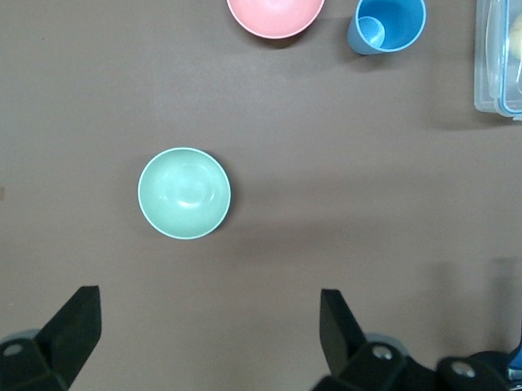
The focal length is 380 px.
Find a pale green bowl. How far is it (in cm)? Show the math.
Position in the image: (185, 193)
Endpoints: (138, 193), (231, 193)
Size in pixels = 231 - 138 = 93 px
Physical size ≈ 13.9 cm
Depth = focal length × physical size / size in pixels = 380 × 13.9 / 93 = 56.8 cm
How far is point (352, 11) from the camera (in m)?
0.553
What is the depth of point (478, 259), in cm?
58.0
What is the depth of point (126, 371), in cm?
63.4
